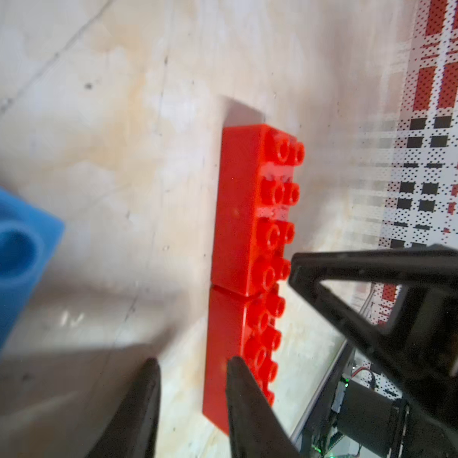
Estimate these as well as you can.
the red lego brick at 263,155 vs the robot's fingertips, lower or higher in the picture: higher
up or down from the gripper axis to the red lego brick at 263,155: up
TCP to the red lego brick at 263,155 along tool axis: 3.3 centimeters
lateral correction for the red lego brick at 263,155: right
